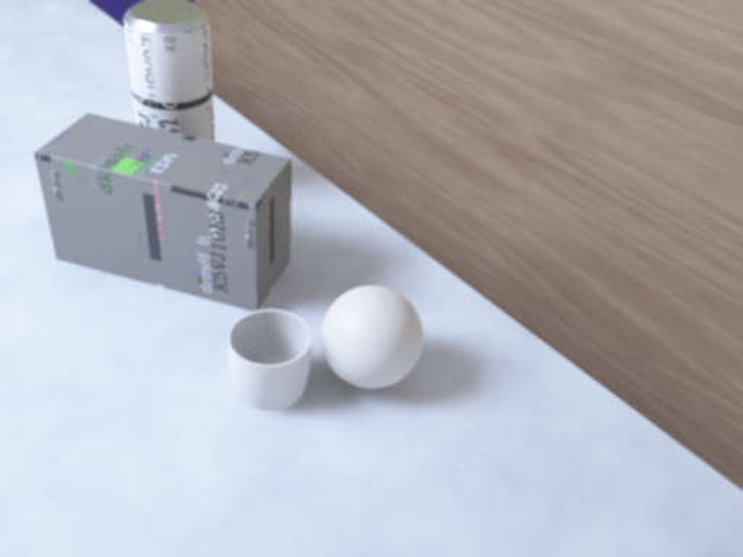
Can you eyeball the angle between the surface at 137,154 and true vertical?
Roughly 90 degrees.

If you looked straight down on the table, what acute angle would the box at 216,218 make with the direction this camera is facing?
Roughly 77 degrees.

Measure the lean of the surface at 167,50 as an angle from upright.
Roughly 0 degrees.

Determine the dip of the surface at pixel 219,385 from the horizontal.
Roughly 0 degrees.

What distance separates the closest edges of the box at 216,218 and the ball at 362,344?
Roughly 5 centimetres.

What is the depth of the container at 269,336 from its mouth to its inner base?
Roughly 3 centimetres.

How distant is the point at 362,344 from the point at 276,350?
Roughly 7 centimetres.

